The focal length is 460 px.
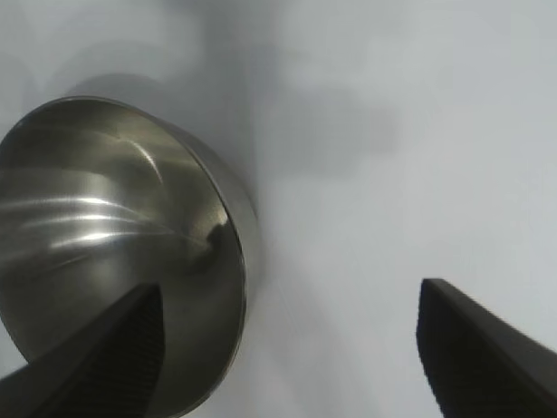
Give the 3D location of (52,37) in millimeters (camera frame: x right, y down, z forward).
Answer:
(-190, -144, 392)

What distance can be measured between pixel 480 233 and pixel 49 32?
37.3cm

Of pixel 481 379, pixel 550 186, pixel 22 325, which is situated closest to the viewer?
pixel 481 379

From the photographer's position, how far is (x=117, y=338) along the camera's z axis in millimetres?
93

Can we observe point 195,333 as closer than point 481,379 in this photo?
No

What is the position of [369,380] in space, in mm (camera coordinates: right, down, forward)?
(65, 121, 334)

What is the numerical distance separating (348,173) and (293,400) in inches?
6.92

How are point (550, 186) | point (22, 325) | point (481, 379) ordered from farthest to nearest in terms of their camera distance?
point (22, 325)
point (550, 186)
point (481, 379)

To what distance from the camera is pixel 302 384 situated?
352mm

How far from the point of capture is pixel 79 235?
0.37 metres

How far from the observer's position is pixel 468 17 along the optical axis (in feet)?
0.94

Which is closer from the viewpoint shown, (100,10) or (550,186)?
(550,186)

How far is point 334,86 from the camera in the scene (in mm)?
318

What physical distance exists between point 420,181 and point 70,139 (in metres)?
0.24

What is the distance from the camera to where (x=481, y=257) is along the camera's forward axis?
300mm

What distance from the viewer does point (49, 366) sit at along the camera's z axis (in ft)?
0.27

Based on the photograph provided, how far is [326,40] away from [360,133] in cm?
6.8

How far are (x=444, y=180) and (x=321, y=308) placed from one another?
0.410 feet

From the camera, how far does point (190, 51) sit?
35.1cm

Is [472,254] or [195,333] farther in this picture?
[195,333]

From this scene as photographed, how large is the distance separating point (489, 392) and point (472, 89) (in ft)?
0.80

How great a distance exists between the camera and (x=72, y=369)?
80 mm

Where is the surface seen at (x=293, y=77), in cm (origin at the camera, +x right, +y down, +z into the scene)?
(1.1, -9.3, 32.7)
